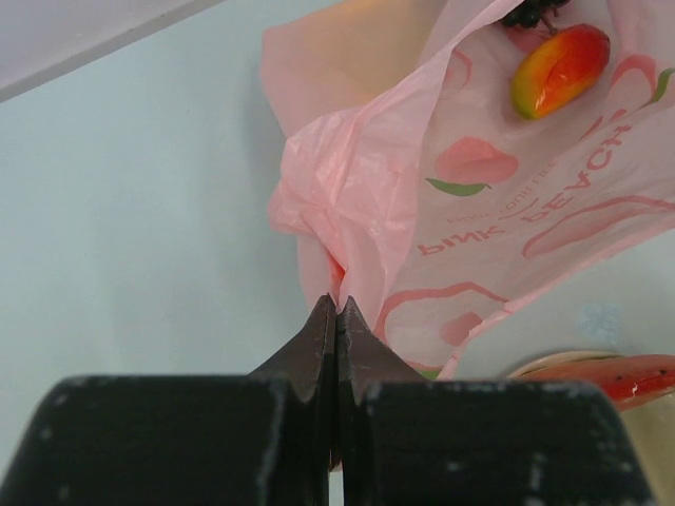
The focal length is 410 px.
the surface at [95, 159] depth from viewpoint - 16.0 inches
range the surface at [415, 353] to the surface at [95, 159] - 14.1 inches
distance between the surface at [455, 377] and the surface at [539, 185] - 6.7 inches
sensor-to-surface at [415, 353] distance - 12.7 inches
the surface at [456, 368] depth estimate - 12.9 inches
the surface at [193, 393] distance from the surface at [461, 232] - 13.1 inches
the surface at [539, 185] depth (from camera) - 12.9 inches
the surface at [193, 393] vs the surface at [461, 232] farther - The surface at [461, 232]
